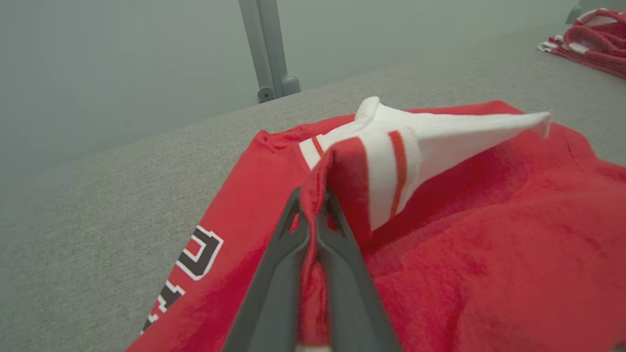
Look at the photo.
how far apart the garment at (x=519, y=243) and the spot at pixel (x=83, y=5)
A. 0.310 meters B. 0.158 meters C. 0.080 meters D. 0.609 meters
D. 0.609 meters
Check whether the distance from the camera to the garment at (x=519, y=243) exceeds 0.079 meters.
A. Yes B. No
A. Yes
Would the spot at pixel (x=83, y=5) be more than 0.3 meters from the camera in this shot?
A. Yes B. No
A. Yes
